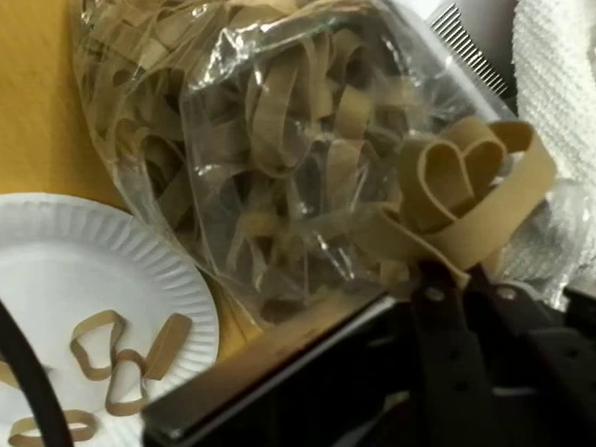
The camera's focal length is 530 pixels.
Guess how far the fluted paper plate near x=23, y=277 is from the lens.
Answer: 35.2 cm
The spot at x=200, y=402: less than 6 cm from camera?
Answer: no
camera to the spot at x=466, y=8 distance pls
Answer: 33.3 cm
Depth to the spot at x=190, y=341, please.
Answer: 39.4 cm
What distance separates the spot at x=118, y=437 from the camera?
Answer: 41.2 cm
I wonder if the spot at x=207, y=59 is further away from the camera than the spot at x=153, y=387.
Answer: no
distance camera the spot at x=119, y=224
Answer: 34.5 cm
